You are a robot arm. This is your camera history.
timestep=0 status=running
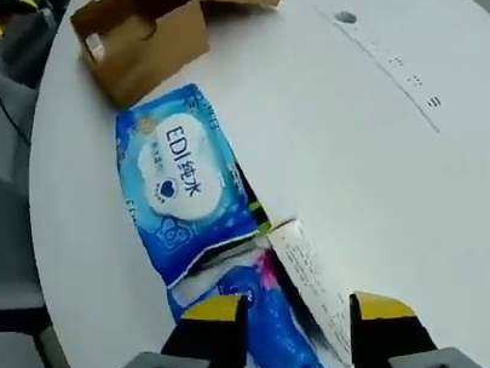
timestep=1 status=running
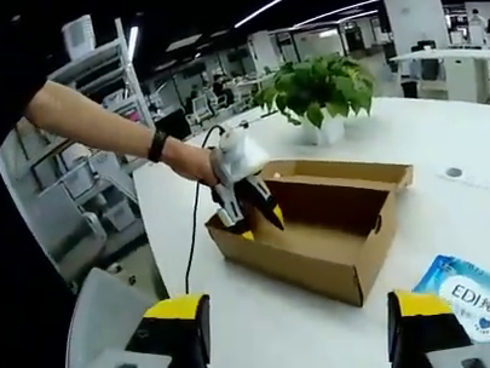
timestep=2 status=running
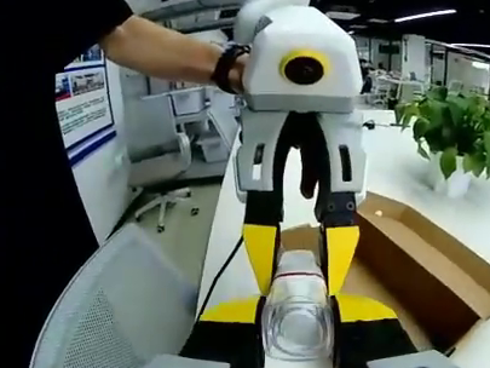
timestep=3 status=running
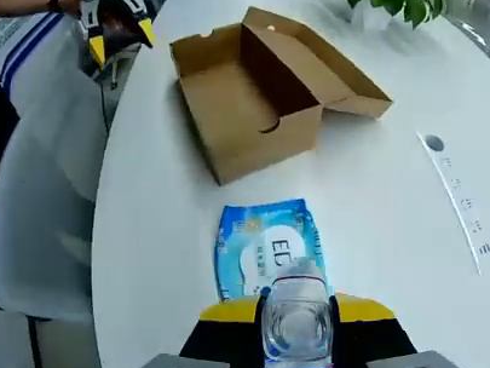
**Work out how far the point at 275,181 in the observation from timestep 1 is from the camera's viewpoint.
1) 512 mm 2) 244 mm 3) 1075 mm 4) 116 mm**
1

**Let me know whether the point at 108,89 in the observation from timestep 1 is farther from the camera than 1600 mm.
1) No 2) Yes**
2

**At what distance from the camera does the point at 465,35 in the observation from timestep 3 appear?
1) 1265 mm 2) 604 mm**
2

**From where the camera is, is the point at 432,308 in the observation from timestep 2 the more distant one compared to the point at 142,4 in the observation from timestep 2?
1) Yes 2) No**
2

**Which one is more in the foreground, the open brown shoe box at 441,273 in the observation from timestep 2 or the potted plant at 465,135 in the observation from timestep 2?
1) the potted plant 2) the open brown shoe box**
2

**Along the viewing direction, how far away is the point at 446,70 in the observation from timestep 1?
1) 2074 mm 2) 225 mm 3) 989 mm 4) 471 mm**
1

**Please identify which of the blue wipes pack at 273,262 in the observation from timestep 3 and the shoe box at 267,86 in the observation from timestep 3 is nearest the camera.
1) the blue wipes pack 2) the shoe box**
1

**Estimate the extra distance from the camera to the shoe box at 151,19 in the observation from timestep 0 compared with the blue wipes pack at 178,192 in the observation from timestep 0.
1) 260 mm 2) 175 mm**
2

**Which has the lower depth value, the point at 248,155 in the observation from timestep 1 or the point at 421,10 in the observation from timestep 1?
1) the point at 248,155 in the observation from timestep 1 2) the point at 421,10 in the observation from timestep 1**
1

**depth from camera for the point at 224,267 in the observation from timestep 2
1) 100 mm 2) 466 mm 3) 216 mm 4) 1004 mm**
2

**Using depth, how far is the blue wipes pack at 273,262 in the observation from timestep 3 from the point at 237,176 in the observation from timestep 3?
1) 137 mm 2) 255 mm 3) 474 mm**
1

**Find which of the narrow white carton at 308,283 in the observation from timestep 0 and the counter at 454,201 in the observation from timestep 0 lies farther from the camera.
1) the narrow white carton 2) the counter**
2

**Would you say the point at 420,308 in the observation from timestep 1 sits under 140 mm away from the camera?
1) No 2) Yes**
2

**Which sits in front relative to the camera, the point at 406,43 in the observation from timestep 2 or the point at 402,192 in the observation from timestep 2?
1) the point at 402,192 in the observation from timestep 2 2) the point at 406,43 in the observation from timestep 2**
1

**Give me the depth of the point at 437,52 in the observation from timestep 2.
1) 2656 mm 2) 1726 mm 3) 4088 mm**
3

